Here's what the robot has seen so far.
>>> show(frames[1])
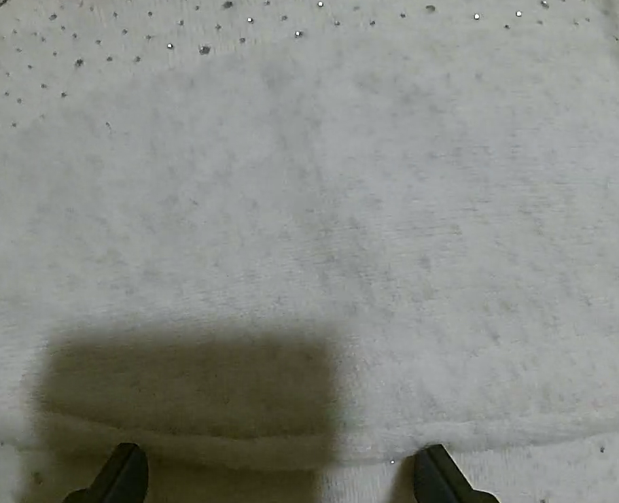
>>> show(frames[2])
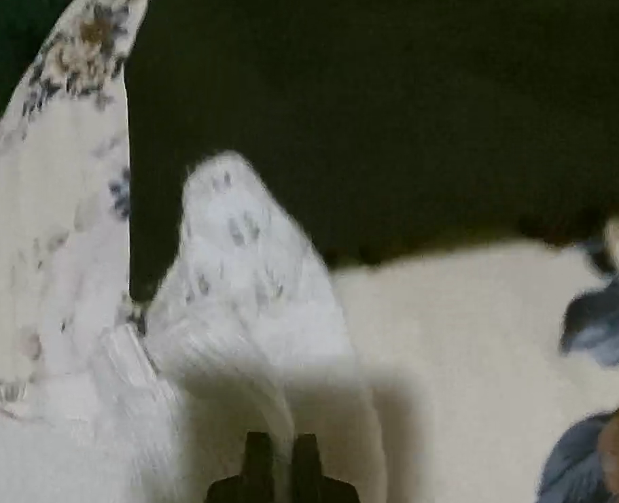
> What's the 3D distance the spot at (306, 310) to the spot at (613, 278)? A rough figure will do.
approx. 129 millimetres
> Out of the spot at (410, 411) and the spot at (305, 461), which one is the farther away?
the spot at (410, 411)
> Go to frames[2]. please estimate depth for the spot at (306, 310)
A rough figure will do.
approx. 141 millimetres
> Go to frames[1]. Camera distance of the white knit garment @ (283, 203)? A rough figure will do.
approx. 111 millimetres
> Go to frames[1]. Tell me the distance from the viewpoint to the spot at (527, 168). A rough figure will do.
approx. 119 millimetres
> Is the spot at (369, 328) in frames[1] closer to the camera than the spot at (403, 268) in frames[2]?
yes
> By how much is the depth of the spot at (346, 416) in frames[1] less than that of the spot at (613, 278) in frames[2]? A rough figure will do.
42 millimetres
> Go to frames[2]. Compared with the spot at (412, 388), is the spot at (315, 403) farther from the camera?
no
